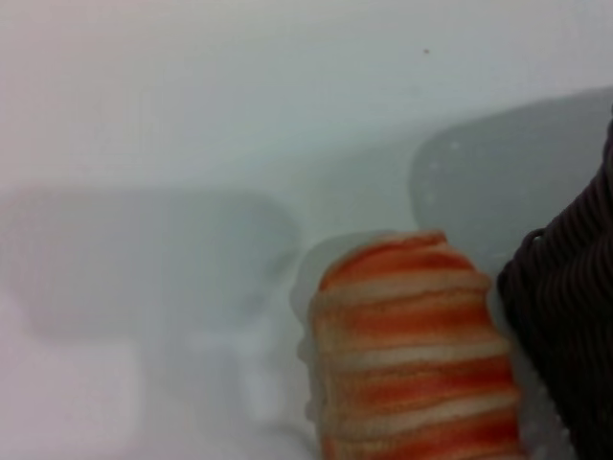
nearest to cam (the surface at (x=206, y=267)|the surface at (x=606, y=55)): The surface at (x=206, y=267).
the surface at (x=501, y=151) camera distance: 32.6 cm.
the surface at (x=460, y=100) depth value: 33.8 cm.
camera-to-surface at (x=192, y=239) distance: 26.3 cm.
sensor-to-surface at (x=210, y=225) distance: 26.7 cm.
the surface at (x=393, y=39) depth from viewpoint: 34.1 cm.
